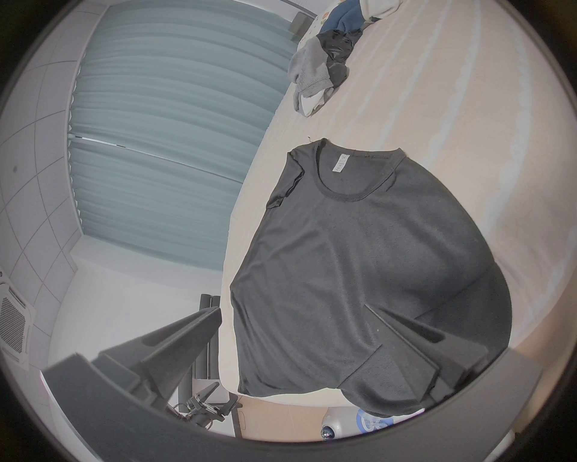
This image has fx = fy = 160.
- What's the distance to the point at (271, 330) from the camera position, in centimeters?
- The camera is 27.9 cm from the point at (271, 330).
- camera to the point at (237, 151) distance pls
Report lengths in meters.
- I'd estimate 1.421 m.
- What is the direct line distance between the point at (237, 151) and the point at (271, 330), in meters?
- Approximately 1.588 m.
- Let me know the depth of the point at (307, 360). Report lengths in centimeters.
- About 17.7 cm from the camera.
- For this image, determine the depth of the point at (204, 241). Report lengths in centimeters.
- The point at (204, 241) sits about 207.4 cm away.
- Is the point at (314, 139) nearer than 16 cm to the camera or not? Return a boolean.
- false
